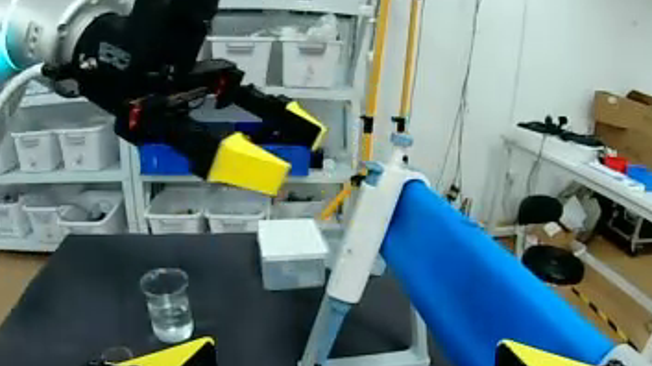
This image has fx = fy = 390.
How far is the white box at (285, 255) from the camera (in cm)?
60.0
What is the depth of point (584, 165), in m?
1.800
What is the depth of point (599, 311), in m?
1.903
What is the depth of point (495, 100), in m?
2.612
